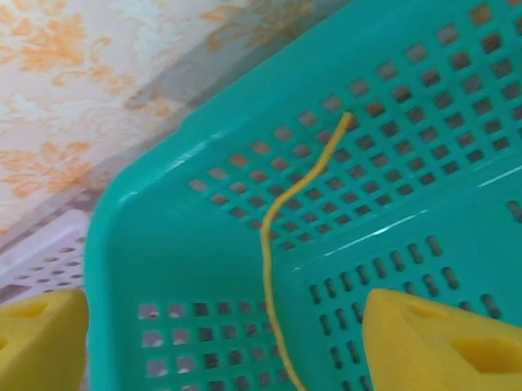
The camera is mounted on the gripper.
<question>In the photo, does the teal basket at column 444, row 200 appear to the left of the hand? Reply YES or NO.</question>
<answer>NO.</answer>
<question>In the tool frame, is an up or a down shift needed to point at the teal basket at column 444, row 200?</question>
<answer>It's down in the gripper's frame.</answer>
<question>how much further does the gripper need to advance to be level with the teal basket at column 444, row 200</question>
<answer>Estimated 9.8 cm.</answer>
